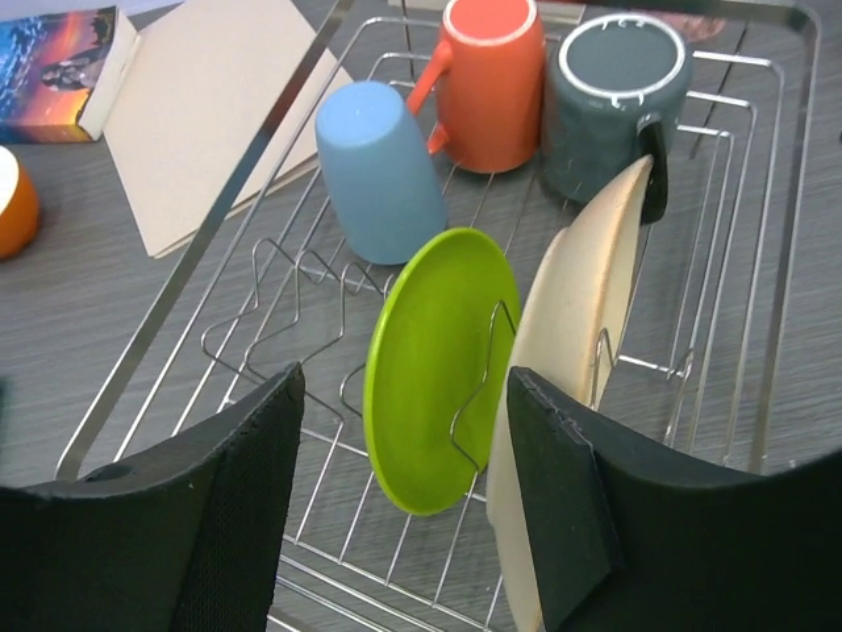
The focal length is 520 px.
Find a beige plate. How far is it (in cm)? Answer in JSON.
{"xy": [580, 290], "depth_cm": 14.2}
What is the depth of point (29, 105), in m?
0.516
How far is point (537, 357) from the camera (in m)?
0.151
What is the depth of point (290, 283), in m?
0.410
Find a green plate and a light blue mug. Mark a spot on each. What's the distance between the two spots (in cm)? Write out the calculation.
Green plate: at (428, 354), depth ~ 24.9 cm
Light blue mug: at (382, 181), depth ~ 29.9 cm
Gap across the image ~ 10.1 cm
Depth gap = 29.9 - 24.9 = 5.0 cm
Straight-line distance = sqrt(gap across the image**2 + depth gap**2) = sqrt(10.1**2 + 5.0**2) = 11.3 cm
